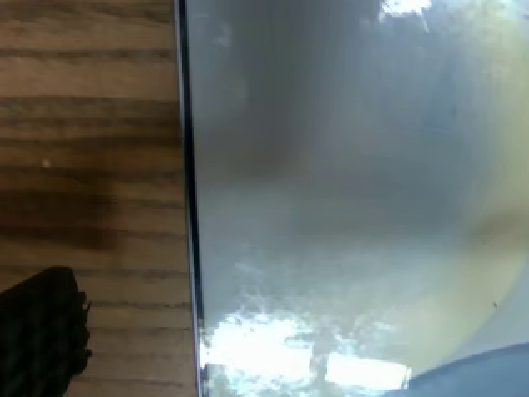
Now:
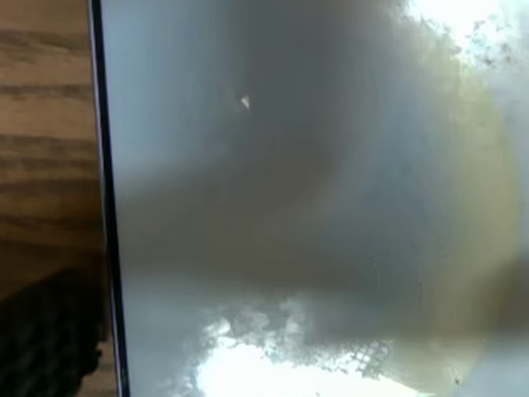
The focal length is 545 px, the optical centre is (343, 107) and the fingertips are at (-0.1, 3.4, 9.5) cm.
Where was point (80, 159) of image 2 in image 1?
[131, 117]
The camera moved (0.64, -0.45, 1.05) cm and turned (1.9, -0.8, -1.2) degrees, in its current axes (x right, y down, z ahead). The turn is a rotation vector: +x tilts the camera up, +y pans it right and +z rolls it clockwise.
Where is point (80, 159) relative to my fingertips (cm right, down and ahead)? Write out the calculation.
In image 1: (131, 117)
Lens distortion: small
With the camera's turn undone = (131, 117) rotated by (-1.9, 0.8, 1.2) degrees = (139, 131)
Shift in x = 139 − 80 = 59 px
Pixels from centre = 139 − 343 = -204 px
Depth = (focal length × move right − pixels from centre × move ahead) ÷ shift = (545 × 0.64 − (-204) × 1.05) ÷ 59 = (348.8 − (-214.2)) ÷ 59 = 563 ÷ 59 = 9.5 cm
Right of the camera = (x − centre x) × depth ÷ focal length = (80 − 343) × 9.5 ÷ 545 = -4.6 cm
Down from the camera = (y − centre y) × depth ÷ focal length = (159 − 107) × 9.5 ÷ 545 = 0.9 cm
Offset = (right, down, depth) − fingertips = (-4.6, 0.9, 9.5) − (-0.1, 3.4, 9.5) = (-4.5, -2.5, 0.0) cm
Is that point where the fingertips would close? no
